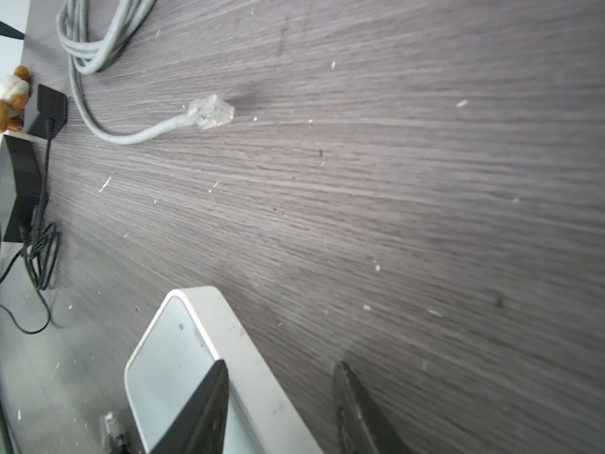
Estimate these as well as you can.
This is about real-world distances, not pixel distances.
Q: Distance of pixel 186,375 relative to pixel 6,426? A rough figure will do.
A: 40 centimeters
Q: Tell me the distance between the camera and pixel 472,54. A rough figure will do.
A: 9 centimeters
Q: Verify: pixel 6,426 has smaller depth from the camera than pixel 583,240. Yes or no?
A: No
Q: which is deeper pixel 125,435 or pixel 186,375
A: Pixel 125,435
Q: what is distance of pixel 573,402 to the camera
A rough figure will do.
A: 7 centimeters
Q: What's the z-distance of pixel 409,176 from the camera? A rough figure will do.
A: 9 centimeters
Q: how far away is pixel 125,435 from pixel 583,240
A rough figure will do.
A: 25 centimeters
Q: Estimate the distance that separates pixel 472,54 and pixel 409,176. A rough figure will do.
A: 4 centimeters
